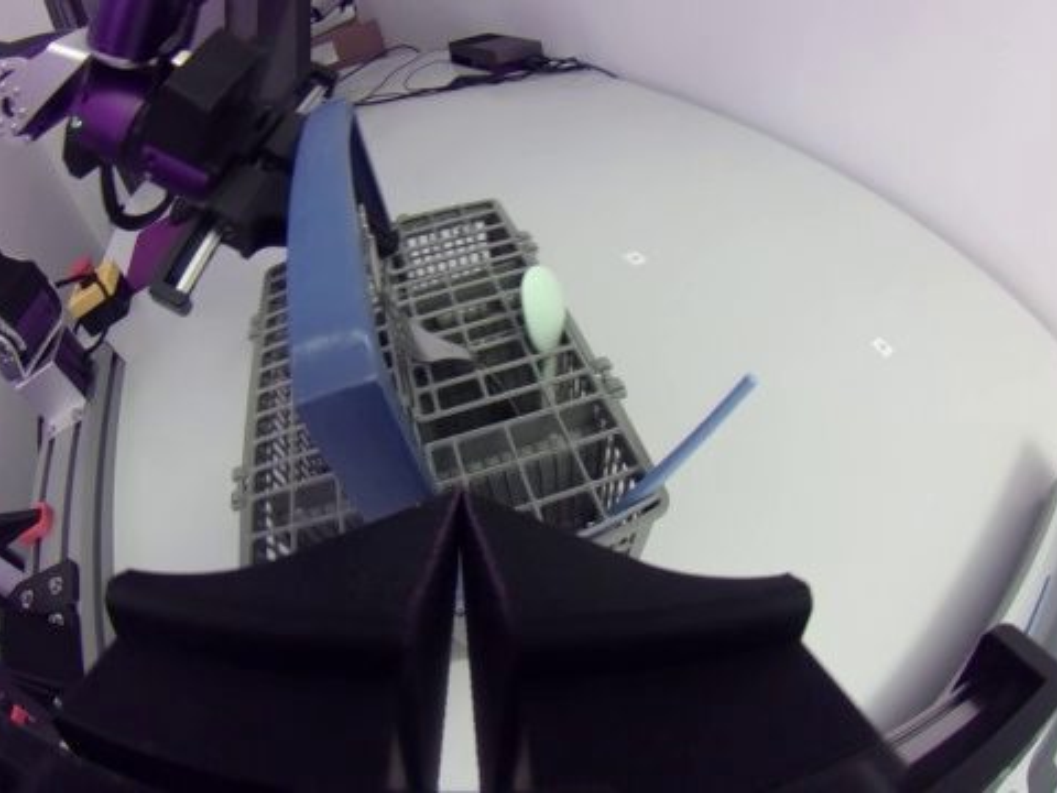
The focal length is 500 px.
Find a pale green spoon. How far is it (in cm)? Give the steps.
Location: (540, 298)
Opposite edges: (538, 265), (551, 376)
Apparent size = sqrt((551 - 538)**2 + (376 - 265)**2) = 112 px
Actual size ~ 4.3 cm
Distance = focal length * actual size / apparent size = 500 * 4.3 / 112 = 19.2 cm
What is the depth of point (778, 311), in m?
0.347
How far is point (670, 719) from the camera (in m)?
0.034
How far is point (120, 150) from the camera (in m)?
0.193
